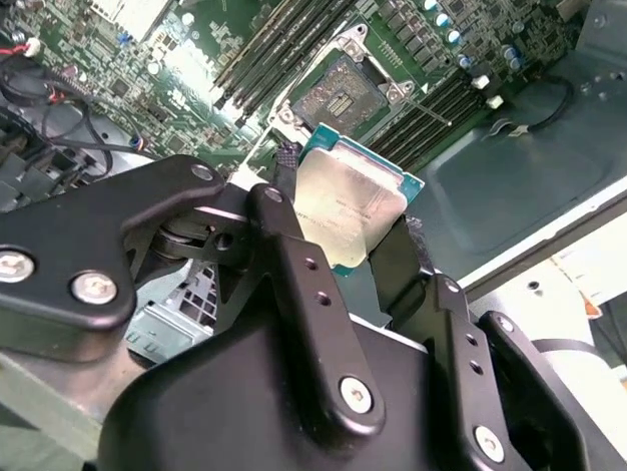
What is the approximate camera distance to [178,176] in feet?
0.317

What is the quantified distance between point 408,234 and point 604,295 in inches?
17.39

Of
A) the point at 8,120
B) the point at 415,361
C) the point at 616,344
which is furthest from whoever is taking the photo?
the point at 616,344

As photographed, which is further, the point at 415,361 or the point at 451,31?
the point at 451,31

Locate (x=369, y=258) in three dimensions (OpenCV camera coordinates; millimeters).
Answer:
(23, 9, 162)

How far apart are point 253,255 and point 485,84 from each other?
0.862 ft

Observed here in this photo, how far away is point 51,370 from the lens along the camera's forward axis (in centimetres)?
5.8

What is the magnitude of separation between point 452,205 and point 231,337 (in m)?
0.249

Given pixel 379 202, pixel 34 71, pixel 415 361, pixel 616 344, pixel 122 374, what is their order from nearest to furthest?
pixel 122 374, pixel 415 361, pixel 379 202, pixel 34 71, pixel 616 344

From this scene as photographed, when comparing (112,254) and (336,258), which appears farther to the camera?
(336,258)

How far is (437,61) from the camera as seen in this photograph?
289 mm

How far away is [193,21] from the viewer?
0.281 meters

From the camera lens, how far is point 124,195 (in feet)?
0.269

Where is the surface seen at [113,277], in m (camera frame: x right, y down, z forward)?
(-0.033, 0.007, 0.065)

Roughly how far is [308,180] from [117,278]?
85 mm

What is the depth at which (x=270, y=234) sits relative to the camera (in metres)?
0.093

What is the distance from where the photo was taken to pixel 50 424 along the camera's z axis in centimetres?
6.0

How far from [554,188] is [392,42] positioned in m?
0.153

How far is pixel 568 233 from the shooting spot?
7.94 inches

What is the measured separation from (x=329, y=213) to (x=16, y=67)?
0.302 meters

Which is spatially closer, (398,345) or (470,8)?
(398,345)

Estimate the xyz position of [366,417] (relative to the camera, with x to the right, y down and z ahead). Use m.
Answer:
(0.008, 0.027, 0.060)

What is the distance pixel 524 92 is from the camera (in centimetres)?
30.3
